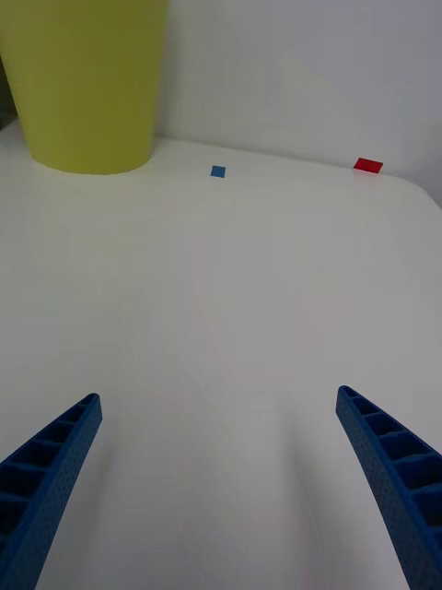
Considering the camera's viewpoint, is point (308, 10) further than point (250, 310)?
Yes

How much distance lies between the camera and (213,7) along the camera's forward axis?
467 mm

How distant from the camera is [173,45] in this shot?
49.4 cm

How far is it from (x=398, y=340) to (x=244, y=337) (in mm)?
129

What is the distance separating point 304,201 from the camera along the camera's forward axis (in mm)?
470

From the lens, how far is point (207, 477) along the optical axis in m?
0.19

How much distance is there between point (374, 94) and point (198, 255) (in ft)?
1.33

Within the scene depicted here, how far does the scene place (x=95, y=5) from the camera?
0.32m

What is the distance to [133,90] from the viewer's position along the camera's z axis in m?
0.39

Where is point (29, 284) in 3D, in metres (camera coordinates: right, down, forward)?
(-0.145, -0.010, 0.277)

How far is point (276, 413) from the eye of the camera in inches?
8.84

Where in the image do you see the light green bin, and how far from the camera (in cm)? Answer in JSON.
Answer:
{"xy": [87, 83], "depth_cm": 36.7}

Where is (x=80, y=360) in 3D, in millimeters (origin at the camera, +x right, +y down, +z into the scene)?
(-88, 41, 232)

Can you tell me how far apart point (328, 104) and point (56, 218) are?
42.9 centimetres

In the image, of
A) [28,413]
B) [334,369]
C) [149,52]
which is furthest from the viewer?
[149,52]

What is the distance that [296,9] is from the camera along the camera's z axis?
0.47 metres

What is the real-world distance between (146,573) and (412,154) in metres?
0.66

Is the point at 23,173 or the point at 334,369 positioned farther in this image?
the point at 23,173
